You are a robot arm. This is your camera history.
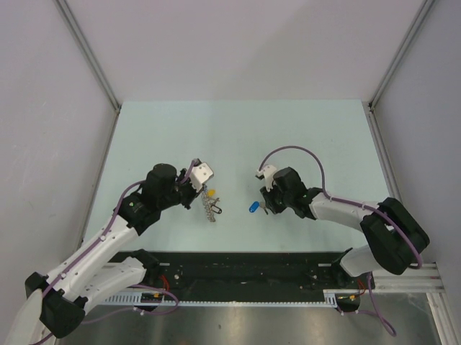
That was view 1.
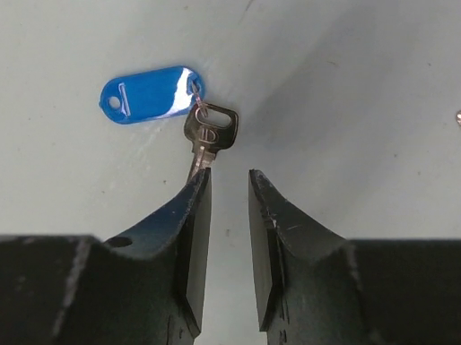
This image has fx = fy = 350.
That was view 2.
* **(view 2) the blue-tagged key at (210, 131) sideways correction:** 0.009 m to the left
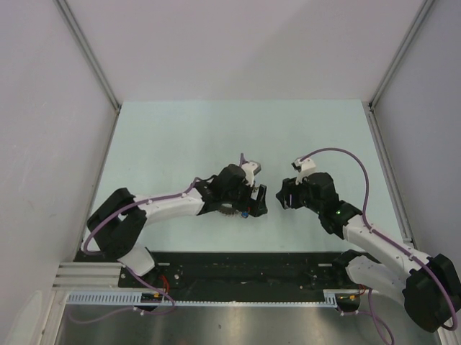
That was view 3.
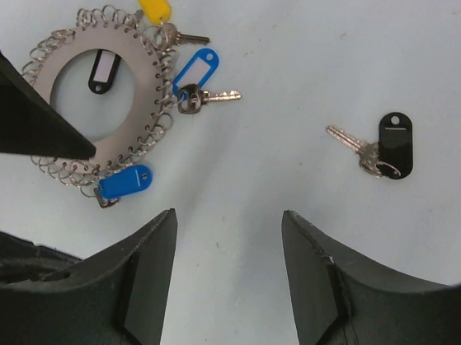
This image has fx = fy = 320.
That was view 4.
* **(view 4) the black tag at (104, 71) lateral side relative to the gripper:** left
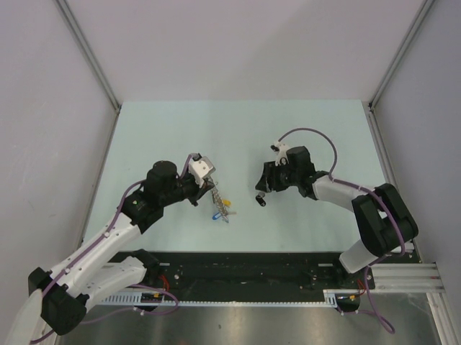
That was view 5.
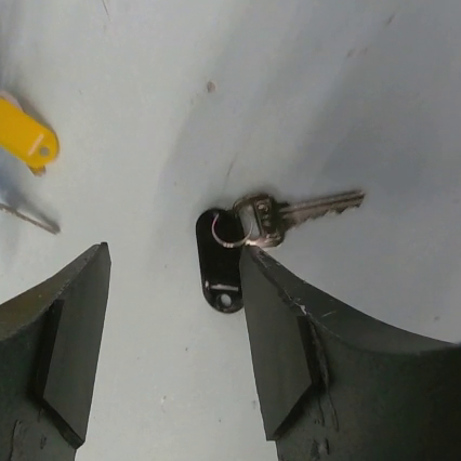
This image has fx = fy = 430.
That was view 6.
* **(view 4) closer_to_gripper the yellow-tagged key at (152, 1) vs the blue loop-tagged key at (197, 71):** the blue loop-tagged key
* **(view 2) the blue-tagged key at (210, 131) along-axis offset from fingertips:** 0.024 m
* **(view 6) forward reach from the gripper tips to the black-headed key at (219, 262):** 0.018 m
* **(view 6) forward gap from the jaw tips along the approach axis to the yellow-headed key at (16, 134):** 0.092 m
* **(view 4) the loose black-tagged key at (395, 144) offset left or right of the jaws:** 0.117 m to the right
